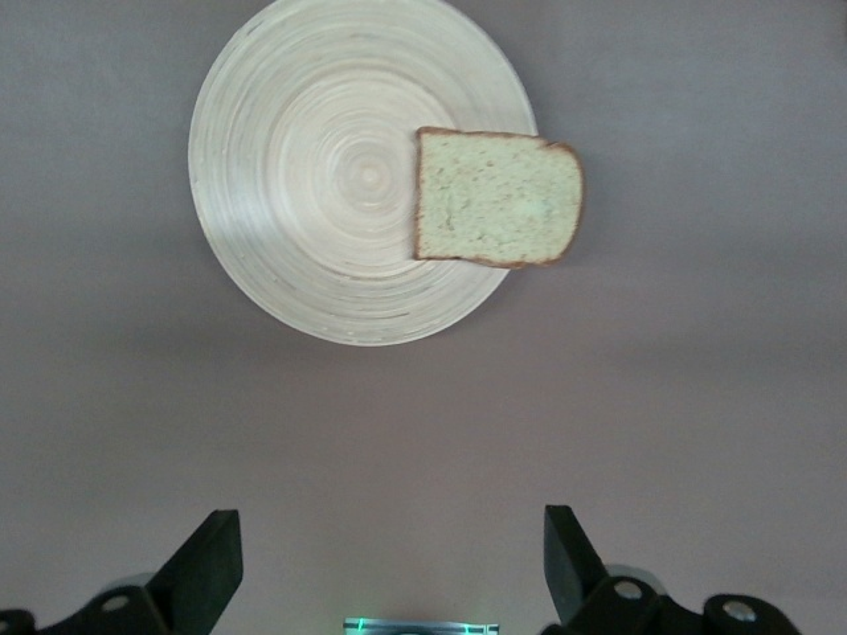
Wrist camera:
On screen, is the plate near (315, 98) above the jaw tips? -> yes
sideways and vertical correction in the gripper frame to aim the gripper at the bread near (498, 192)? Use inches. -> right: 2.7 in, up: 5.9 in
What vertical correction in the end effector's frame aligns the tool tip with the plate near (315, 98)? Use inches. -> up: 9.2 in
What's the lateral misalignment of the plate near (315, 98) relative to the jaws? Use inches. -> left: 3.5 in
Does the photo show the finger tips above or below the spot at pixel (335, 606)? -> above
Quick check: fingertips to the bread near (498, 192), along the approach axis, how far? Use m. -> 0.283 m
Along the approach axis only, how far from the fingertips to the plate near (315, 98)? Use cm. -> 30.5 cm
